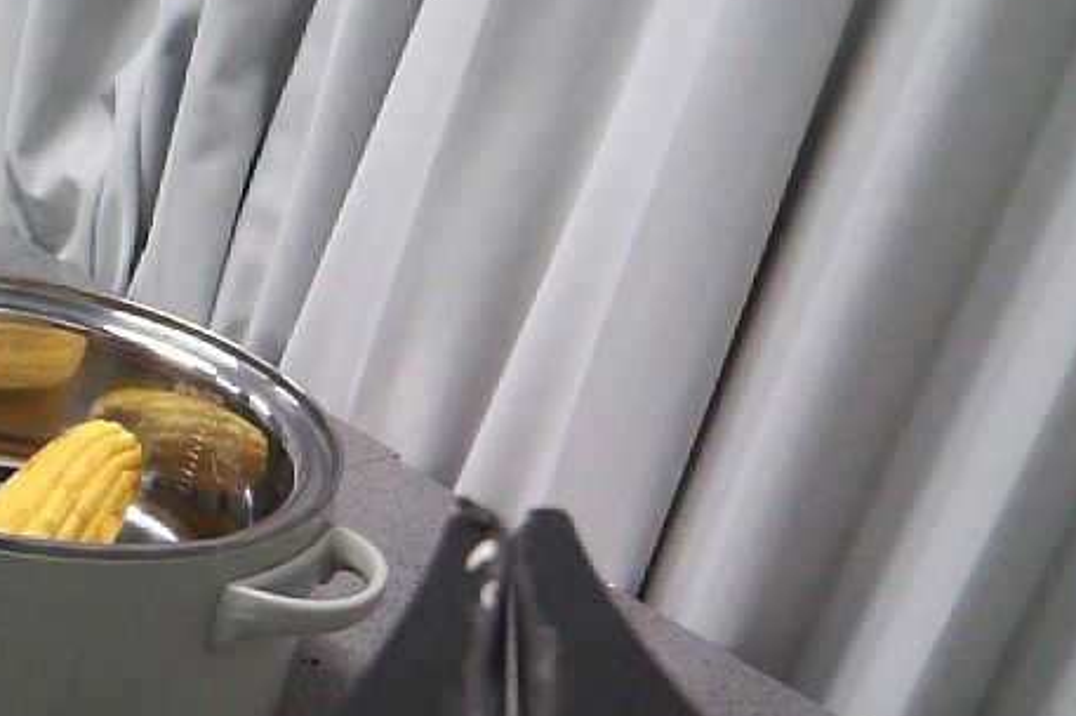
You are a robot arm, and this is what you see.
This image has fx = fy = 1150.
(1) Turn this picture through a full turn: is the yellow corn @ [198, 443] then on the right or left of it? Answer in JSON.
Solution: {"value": "left"}
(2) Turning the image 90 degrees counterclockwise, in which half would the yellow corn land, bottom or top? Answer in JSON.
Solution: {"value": "bottom"}
